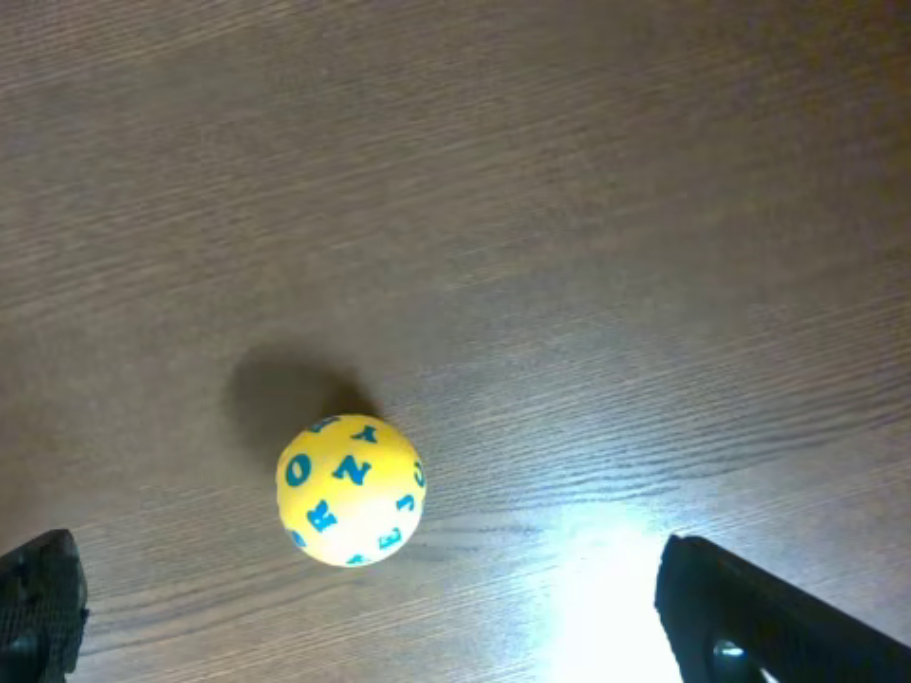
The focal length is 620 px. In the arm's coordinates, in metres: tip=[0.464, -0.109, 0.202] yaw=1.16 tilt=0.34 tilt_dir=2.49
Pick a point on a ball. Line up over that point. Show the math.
Ball: pixel (352, 475)
Where the gripper would land: (343, 368)
Gap right in the picture ≈ 0.002 m
Gap up in the picture ≈ -0.034 m
Picture right, in the arm's axes = (cos(yaw), sin(yaw)) = (cos(1.16), sin(1.16)) = (0.399, 0.917)
Picture up, in the arm's axes = (-sin(yaw), cos(yaw)) = (-0.917, 0.399)
Move = gap right * picture right + gap up * picture up = 0.002 * (0.399, 0.917) + (-0.034) * (-0.917, 0.399) = (0.032, -0.012) m
Goal = tip + move = (0.464, -0.109) + (0.032, -0.012) = (0.496, -0.121) m
Length of the move = sqrt(0.032^2 + (-0.012)^2) = 0.034 m
Lined up before moving (within 0.02 m)? 0.034 >= 0.02, so no
